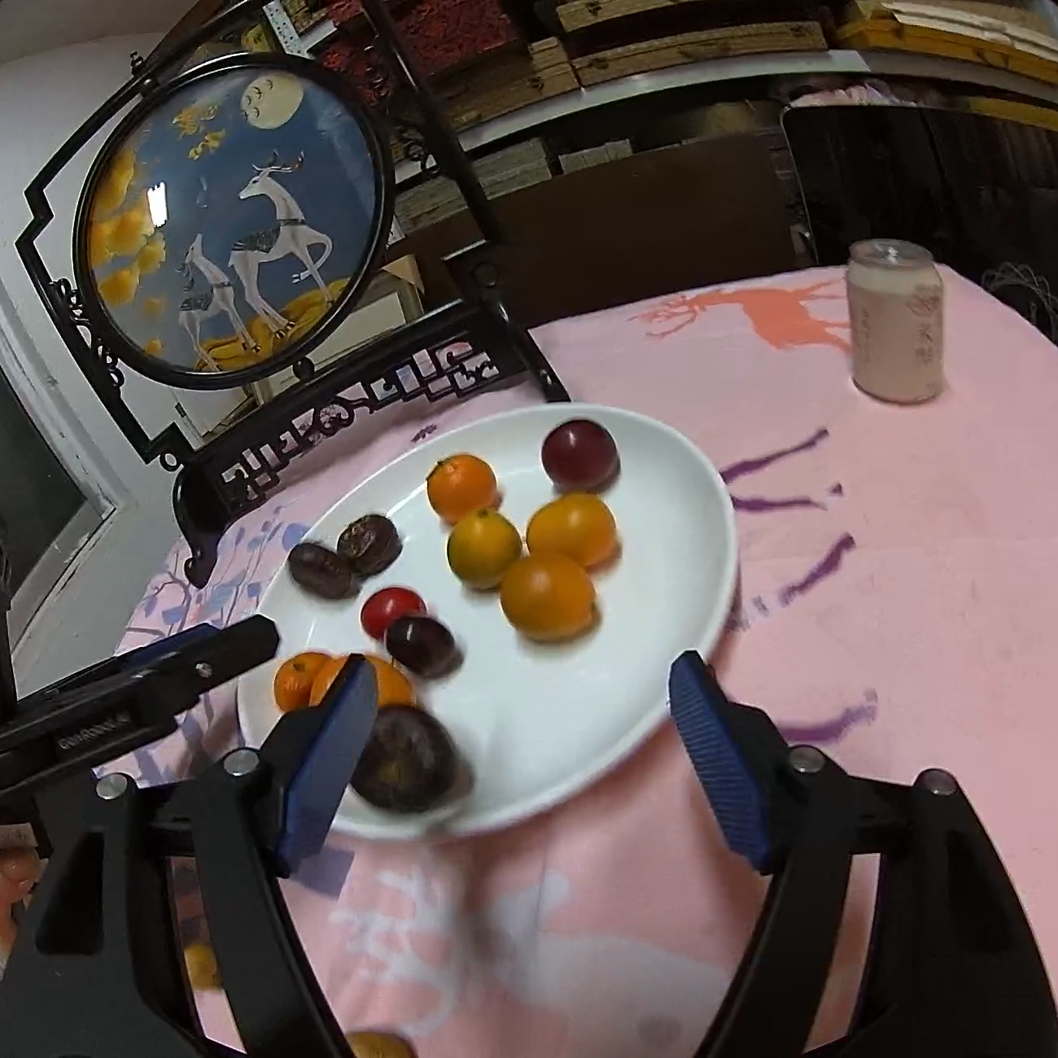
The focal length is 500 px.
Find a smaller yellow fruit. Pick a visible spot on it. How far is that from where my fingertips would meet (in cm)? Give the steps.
Where the fingertips would meet: at (531, 669), depth ≈ 12.9 cm
Smaller yellow fruit: at (486, 545), depth ≈ 23.1 cm
Forward = object depth - fingertip depth = 23.1 - 12.9 = 10.2 cm
Right of the fingertips ≈ -2.0 cm
Down from the fingertips ≈ -3.0 cm
Distance = √(forward² + right² + down²) = √(10.2² + (-2.0)² + (-3.0)²) = 10.8 cm
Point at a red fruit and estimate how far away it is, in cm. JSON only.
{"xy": [391, 604], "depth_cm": 22.8}
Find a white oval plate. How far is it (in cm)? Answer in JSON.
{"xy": [540, 718], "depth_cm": 18.7}
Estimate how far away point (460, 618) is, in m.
0.245
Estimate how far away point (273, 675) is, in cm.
23.6
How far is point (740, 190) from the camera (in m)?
0.761
